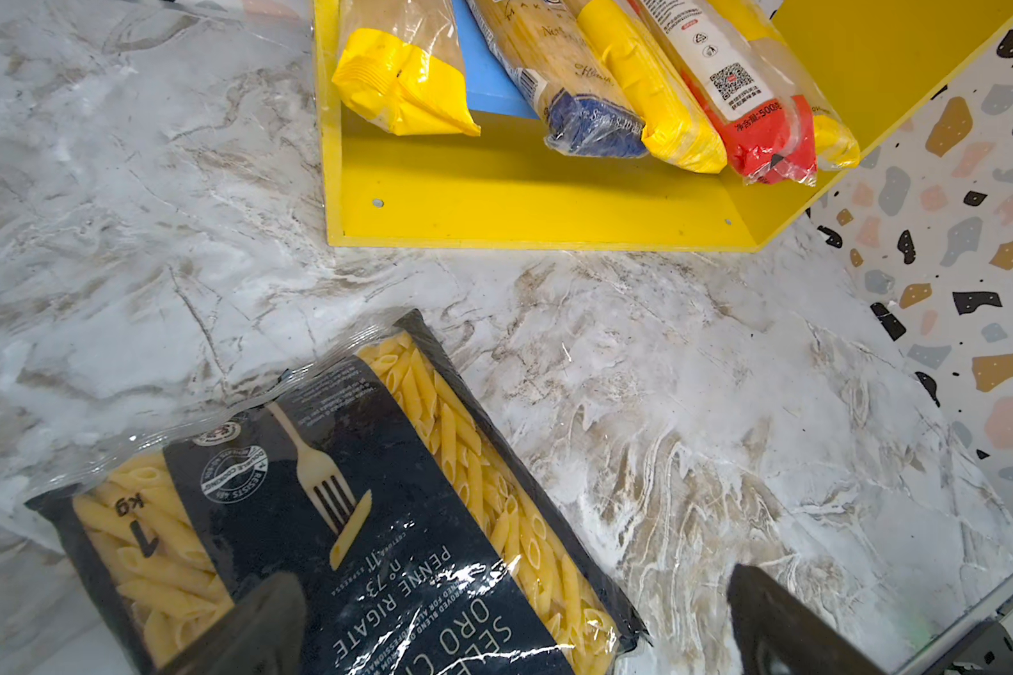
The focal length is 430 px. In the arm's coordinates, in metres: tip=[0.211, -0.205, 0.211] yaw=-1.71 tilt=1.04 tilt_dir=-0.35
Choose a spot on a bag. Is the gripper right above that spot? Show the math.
Bag: at (357, 480)
Going straight down, the gripper lands at: (413, 621)
Error right in the image ≈ -0.038 m
Error up in the image ≈ 0.061 m
Image right, in the arm's axes = (cos(yaw), sin(yaw)) = (cos(-1.71), sin(-1.71)) = (-0.139, -0.990)
Image up, in the arm's axes = (-sin(yaw), cos(yaw)) = (0.990, -0.139)
Move = error right · image right + error up · image up = -0.038 · (-0.139, -0.990) + 0.061 · (0.990, -0.139) = (0.066, 0.029) m
Target = tip + move = (0.211, -0.205) + (0.066, 0.029) = (0.277, -0.176) m
Length of the move = √(0.066² + 0.029²) = 0.072 m
Lined up (within 0.02 m)? 0.072 ≥ 0.02, so no
